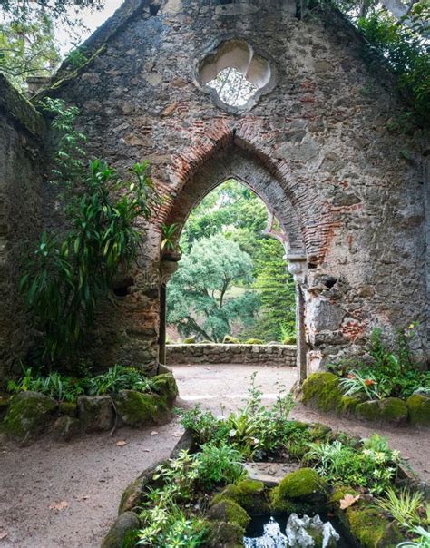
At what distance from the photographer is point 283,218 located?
516 cm

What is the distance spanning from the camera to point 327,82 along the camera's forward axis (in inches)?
198

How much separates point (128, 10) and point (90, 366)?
4.87m

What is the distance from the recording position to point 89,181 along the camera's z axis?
4207 mm

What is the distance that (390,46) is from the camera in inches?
195

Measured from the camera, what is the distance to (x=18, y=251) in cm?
407

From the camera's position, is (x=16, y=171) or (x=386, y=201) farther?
(x=386, y=201)

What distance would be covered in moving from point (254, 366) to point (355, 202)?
185 inches

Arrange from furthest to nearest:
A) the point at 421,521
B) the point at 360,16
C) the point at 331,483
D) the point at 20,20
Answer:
the point at 360,16
the point at 20,20
the point at 331,483
the point at 421,521

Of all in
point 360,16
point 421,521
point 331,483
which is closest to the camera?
point 421,521

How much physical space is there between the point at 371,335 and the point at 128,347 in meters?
3.14

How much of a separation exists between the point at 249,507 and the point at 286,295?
8506 millimetres

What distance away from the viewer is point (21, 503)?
8.00 ft

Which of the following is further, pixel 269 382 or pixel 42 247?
pixel 269 382

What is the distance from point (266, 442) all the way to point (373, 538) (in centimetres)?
119

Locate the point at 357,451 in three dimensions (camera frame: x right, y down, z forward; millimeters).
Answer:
(1065, 1322, 2689)

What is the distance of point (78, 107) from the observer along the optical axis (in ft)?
16.0

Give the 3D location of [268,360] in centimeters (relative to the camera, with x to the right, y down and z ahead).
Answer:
(127, 204, 850)

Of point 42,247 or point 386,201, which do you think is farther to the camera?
point 386,201

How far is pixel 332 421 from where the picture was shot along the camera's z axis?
13.3ft

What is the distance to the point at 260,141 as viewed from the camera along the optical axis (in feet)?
16.2

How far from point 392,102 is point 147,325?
4.54 meters

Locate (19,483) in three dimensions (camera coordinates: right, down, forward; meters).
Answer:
(-1.47, 1.57, 2.71)
